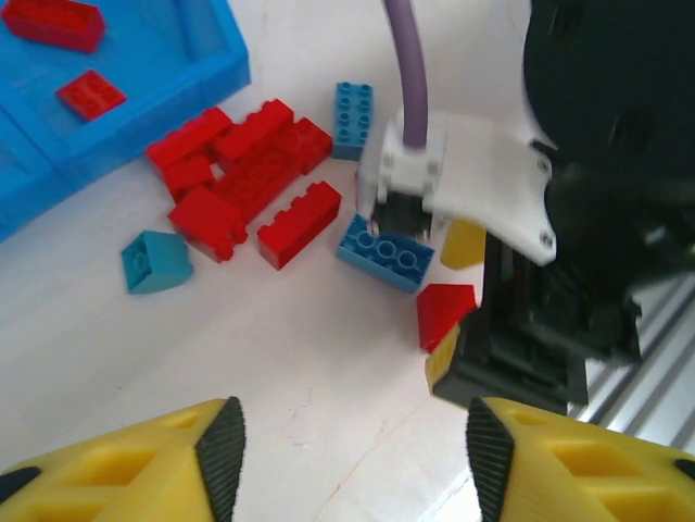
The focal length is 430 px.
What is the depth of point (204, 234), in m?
0.28
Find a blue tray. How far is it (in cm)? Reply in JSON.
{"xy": [175, 54], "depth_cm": 36.1}
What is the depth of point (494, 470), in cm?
7.9
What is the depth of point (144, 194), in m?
0.32
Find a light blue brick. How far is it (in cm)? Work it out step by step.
Location: (396, 260)
Opposite edges: (343, 236), (425, 273)
Span in pixels = √((425 - 343)² + (273 - 236)²) = 90 px
Real span ≈ 6.4 cm
Distance from the camera = focal length · real span / span in pixels = 430 · 6.4 / 90 = 30.6 cm
